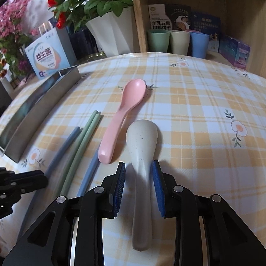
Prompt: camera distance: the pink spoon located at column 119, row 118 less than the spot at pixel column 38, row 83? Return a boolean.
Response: True

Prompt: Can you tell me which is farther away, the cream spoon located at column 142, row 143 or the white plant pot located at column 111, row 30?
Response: That's the white plant pot.

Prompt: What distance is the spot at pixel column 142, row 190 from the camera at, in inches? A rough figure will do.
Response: The depth is 4 in.

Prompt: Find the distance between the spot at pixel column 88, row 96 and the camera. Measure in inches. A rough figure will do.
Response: Roughly 9 in from the viewpoint.

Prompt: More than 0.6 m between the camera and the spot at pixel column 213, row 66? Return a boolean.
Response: False

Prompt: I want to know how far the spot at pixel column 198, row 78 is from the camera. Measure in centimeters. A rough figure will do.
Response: The camera is 23 cm from the spot at pixel column 198, row 78.

